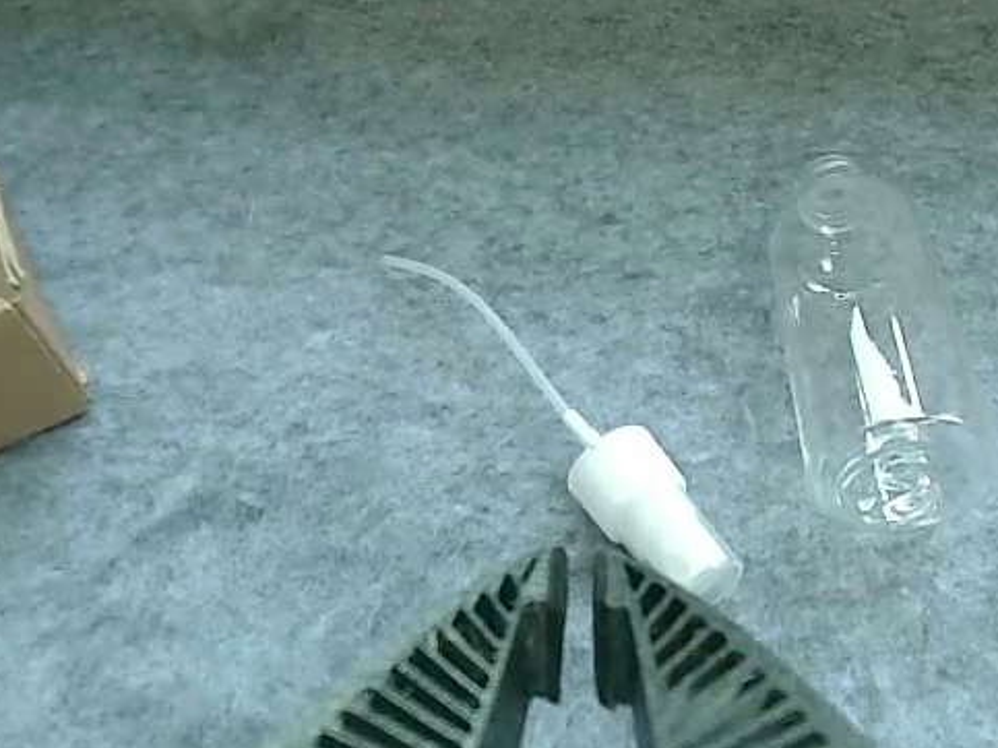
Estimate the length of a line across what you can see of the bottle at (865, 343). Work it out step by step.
Real size ~ 4.8 cm
Edge pixels: (785, 358), (954, 327)
Size in the image = sqrt((954 - 785)**2 + (358 - 327)**2) = 172 px
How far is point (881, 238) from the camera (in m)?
0.283
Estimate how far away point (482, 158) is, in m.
0.315
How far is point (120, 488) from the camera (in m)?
0.231
